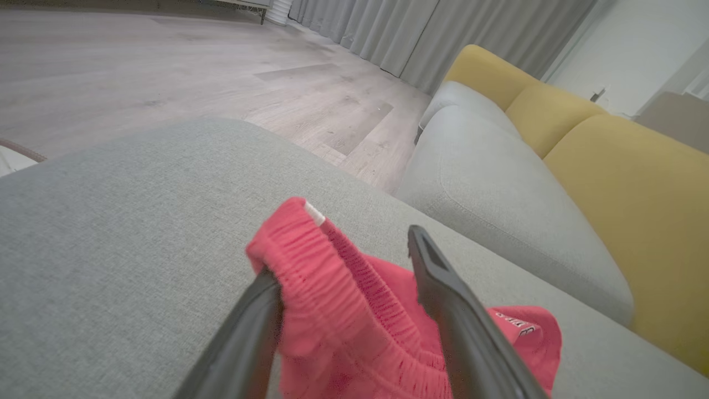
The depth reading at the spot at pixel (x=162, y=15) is 5.4 ft.
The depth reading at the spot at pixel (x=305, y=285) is 0.3 ft.
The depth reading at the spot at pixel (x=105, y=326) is 0.5 ft.
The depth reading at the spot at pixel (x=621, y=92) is 5.2 ft.
